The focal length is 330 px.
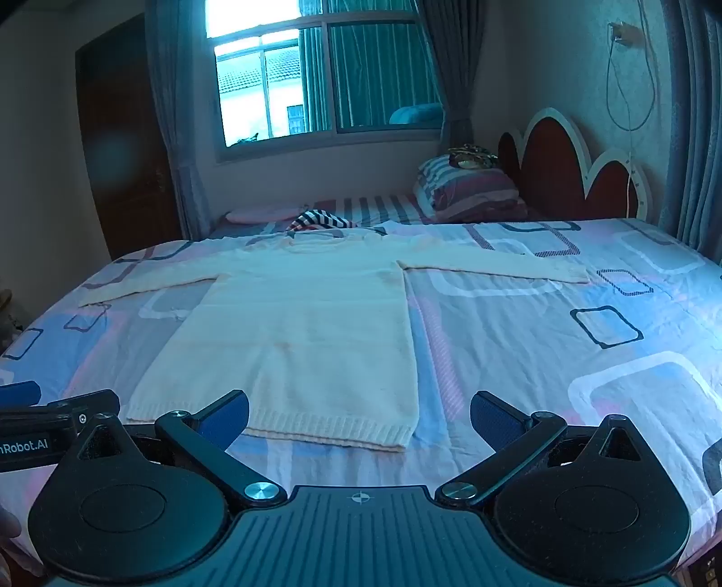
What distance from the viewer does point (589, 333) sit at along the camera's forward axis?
0.421m

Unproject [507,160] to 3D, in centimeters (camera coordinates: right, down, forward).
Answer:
(99.6, -98.5, 190.7)

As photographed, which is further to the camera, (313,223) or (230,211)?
(230,211)

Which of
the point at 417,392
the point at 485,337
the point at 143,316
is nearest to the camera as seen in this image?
the point at 417,392

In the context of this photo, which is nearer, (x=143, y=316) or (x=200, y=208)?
(x=143, y=316)

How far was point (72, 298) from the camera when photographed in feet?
2.079

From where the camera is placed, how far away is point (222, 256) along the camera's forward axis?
77.4 cm

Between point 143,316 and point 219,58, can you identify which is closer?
point 143,316

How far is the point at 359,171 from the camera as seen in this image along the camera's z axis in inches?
84.93

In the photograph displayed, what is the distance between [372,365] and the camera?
0.406 meters

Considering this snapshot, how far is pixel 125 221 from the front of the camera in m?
2.204

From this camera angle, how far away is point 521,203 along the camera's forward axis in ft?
5.030

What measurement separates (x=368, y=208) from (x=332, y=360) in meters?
1.698

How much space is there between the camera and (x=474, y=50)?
1.676m

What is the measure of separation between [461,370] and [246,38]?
8.413 ft

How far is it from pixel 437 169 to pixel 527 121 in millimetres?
714

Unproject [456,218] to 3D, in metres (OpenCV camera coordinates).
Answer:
(0.515, -0.470, 1.630)

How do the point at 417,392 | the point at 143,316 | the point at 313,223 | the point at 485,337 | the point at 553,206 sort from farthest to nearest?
the point at 553,206 → the point at 313,223 → the point at 143,316 → the point at 485,337 → the point at 417,392

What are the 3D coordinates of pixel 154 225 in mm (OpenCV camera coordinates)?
(-1562, -654, 2228)

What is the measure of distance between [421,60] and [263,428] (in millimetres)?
2491

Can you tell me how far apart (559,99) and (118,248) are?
3.323 metres

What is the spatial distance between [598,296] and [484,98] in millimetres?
2029

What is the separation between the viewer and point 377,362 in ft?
1.345
